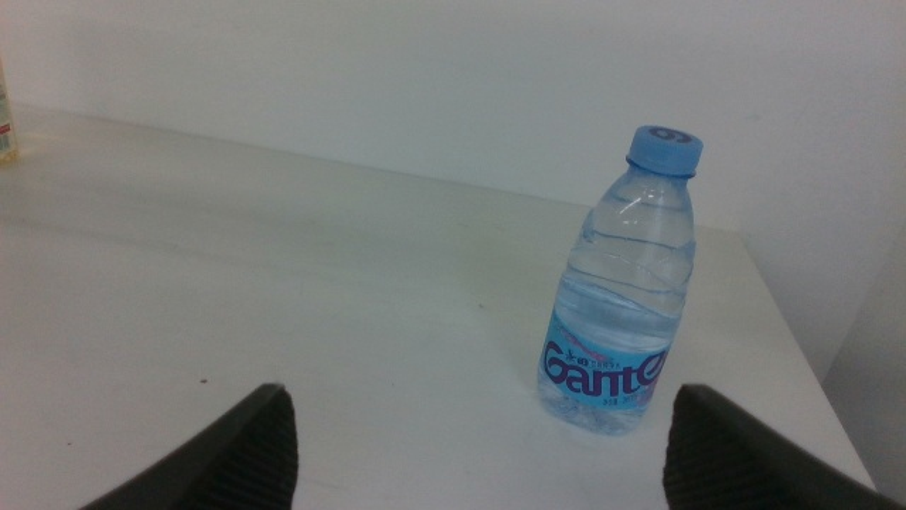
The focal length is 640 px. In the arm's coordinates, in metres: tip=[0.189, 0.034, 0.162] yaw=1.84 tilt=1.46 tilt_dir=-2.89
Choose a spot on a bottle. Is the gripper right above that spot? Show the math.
Bottle: at (624, 281)
Spot straight below the gripper: below the image
Offset right in the image ≈ 0.087 m
Offset up in the image ≈ 0.183 m
Image right, in the arm's axes = (cos(yaw), sin(yaw)) = (cos(1.84), sin(1.84)) = (-0.266, 0.964)
Image up, in the arm's axes = (-sin(yaw), cos(yaw)) = (-0.964, -0.266)
Move = offset right × image right + offset up × image up = 0.087 × (-0.266, 0.964) + 0.183 × (-0.964, -0.266) = (-0.200, 0.035) m
Target = tip + move = (0.189, 0.034) + (-0.200, 0.035) = (-0.011, 0.069) m
Distance to move = √((-0.200)² + 0.035²) = 0.203 m
Lined up (within 0.02 m)? 0.203 ≥ 0.02, so no
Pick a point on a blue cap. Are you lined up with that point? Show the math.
Blue cap: at (666, 150)
Spot straight below the gripper: below the image
Offset right in the image ≈ 0.089 m
Offset up in the image ≈ 0.188 m
Image right, in the arm's axes = (cos(yaw), sin(yaw)) = (cos(1.84), sin(1.84)) = (-0.266, 0.964)
Image up, in the arm's axes = (-sin(yaw), cos(yaw)) = (-0.964, -0.266)
Move = offset right × image right + offset up × image up = 0.089 × (-0.266, 0.964) + 0.188 × (-0.964, -0.266) = (-0.205, 0.036) m
Target = tip + move = (0.189, 0.034) + (-0.205, 0.036) = (-0.016, 0.070) m
Distance to move = √((-0.205)² + 0.036²) = 0.208 m
Lined up (within 0.02 m)? 0.208 ≥ 0.02, so no
